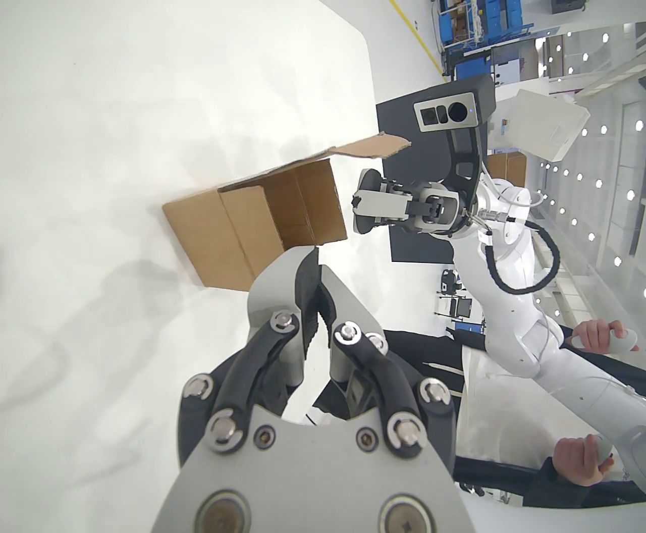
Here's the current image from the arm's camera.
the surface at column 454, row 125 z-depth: 0.22 m
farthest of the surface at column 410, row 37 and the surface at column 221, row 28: the surface at column 410, row 37
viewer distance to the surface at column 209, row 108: 0.22 m
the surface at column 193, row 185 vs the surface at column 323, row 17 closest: the surface at column 193, row 185
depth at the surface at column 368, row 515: 0.05 m
